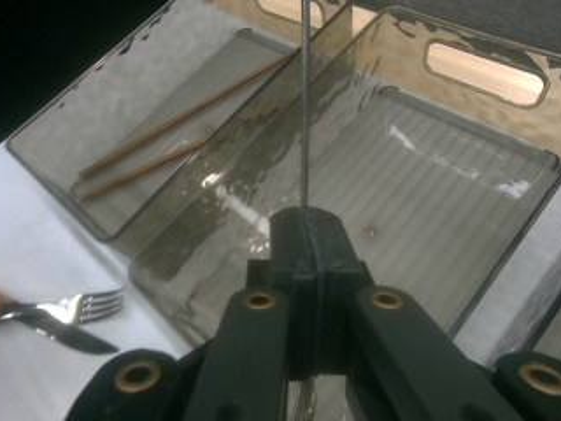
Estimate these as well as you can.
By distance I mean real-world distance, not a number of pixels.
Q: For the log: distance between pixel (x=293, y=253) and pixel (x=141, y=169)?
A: 28.9 cm.
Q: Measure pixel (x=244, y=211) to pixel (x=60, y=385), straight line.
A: 18.2 cm.
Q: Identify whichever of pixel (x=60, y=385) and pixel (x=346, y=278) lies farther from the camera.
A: Pixel (x=60, y=385).
